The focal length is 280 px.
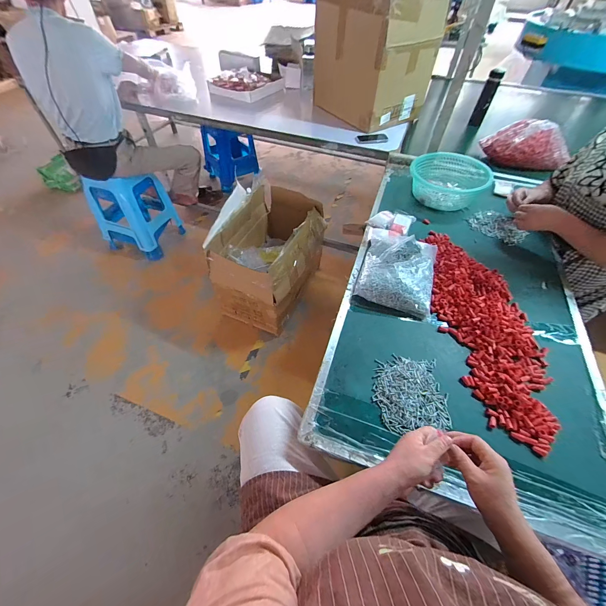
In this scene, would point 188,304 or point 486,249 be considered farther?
point 188,304

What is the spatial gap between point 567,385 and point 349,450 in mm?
513

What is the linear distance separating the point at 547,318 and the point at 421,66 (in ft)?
4.05

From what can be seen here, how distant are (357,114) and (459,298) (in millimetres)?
1167

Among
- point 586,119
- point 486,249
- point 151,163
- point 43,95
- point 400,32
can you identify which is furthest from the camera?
point 586,119

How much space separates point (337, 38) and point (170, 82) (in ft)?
3.17

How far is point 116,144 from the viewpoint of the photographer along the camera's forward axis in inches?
55.56

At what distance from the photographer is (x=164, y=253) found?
198.8 centimetres

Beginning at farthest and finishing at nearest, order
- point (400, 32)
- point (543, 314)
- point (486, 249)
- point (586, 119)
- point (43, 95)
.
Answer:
point (586, 119)
point (43, 95)
point (400, 32)
point (486, 249)
point (543, 314)

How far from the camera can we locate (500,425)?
0.57m

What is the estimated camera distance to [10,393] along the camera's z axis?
150.5 centimetres

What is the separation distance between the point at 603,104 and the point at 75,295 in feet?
11.57

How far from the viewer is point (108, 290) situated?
1.80 m

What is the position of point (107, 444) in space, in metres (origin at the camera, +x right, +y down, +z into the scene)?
(-0.959, 0.693, 1.361)

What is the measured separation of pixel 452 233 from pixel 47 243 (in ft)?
7.91

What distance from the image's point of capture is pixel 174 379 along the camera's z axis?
1377 millimetres

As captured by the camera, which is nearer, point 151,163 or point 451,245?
point 451,245

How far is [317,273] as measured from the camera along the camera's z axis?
6.177ft

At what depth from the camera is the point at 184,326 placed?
2.10m

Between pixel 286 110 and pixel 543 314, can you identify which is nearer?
pixel 543 314

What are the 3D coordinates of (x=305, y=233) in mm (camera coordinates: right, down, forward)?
(11, -351, 1409)

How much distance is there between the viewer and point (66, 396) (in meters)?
1.33

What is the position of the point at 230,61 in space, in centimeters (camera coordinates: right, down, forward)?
(-47.9, -159.3, 183.2)
